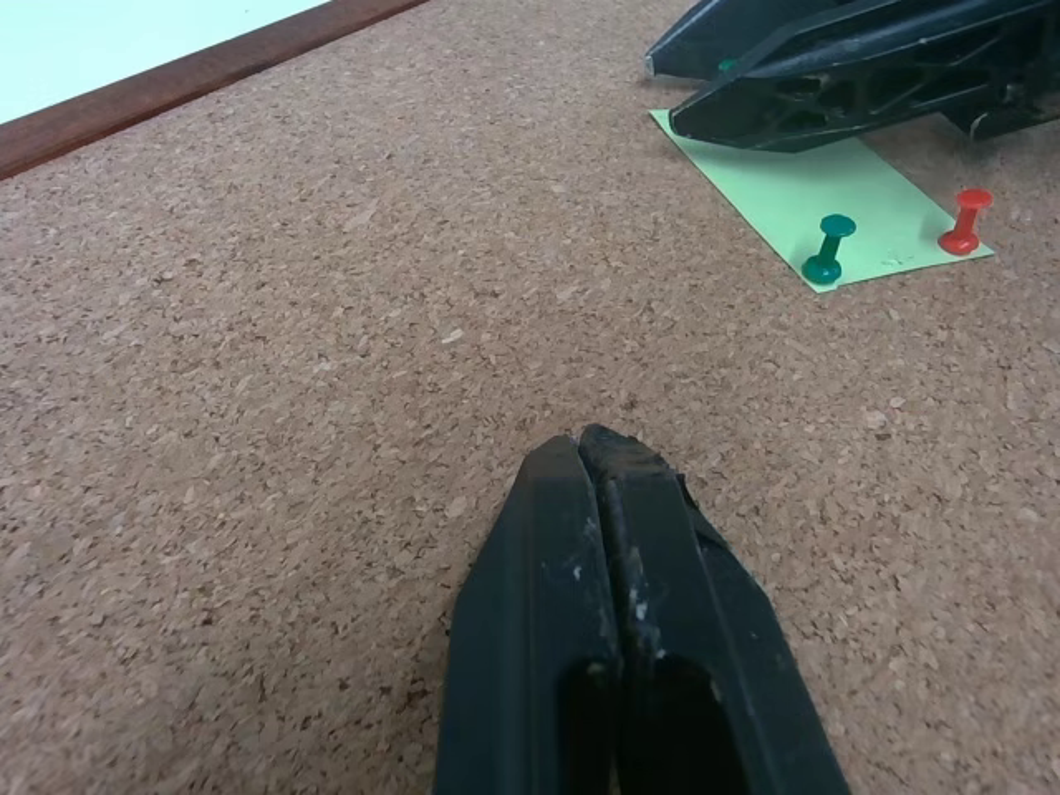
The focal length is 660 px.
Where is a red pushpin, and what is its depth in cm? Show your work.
Location: (964, 217)
Edge pixels: (955, 253), (981, 189)
Size in the image = √((981 - 955)² + (253 - 189)²) = 69 px
Physical size ≈ 1.4 cm
Depth = focal length × physical size / size in the image = 660 × 1.4 / 69 = 13.4 cm
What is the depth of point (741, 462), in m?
0.108
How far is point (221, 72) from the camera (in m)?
0.176
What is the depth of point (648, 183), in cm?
15.7
